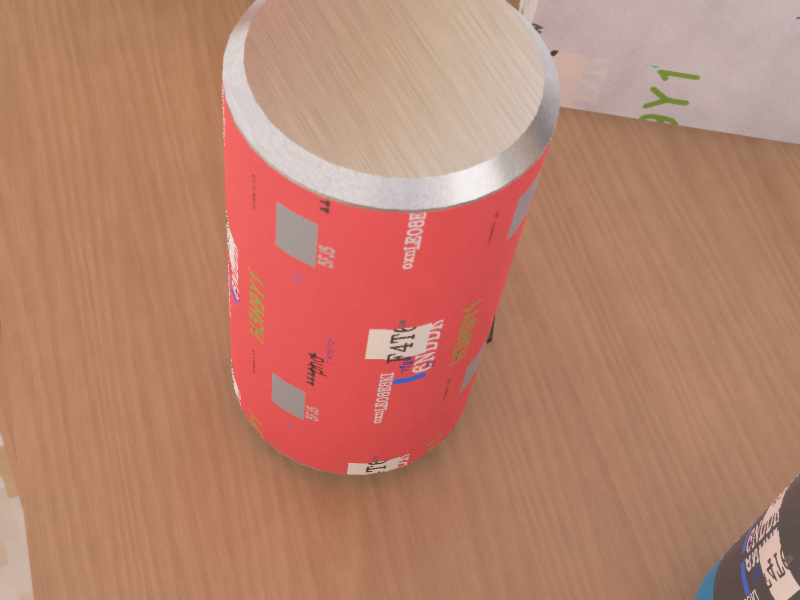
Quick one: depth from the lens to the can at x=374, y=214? 21.0 centimetres.
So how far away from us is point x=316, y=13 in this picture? Roughly 22.8 centimetres from the viewpoint.
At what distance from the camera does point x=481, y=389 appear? It's roughly 32.6 centimetres from the lens.
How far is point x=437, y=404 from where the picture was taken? Roughly 28.3 centimetres.
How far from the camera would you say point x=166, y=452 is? It's 30.6 centimetres away.
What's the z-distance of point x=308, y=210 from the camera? Around 21.5 centimetres.
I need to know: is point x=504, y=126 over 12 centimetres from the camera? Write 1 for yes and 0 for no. 1
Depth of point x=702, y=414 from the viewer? It's 33.0 centimetres away.
